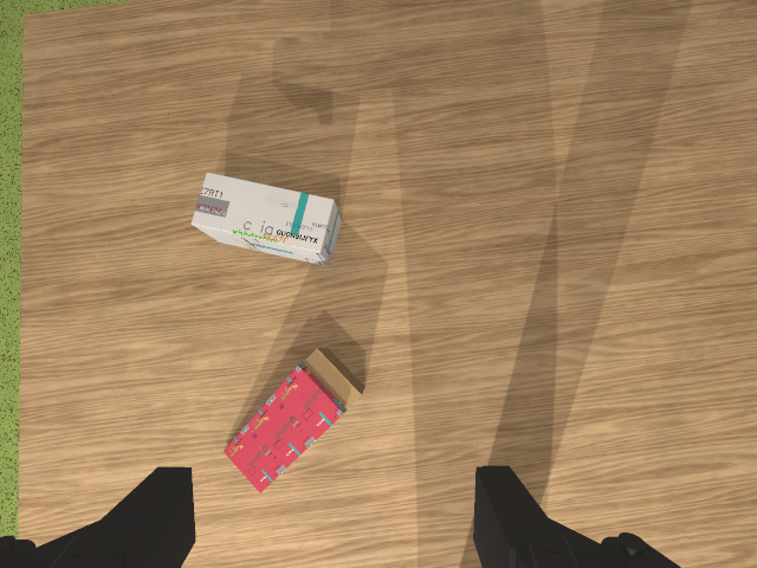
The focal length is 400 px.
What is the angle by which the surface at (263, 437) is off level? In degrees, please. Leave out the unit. 32
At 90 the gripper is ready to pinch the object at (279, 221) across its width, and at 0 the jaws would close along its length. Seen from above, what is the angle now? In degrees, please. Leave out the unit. 13
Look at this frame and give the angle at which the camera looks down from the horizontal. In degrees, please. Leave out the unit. 81
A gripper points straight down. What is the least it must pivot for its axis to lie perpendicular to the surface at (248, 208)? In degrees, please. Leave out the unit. 0
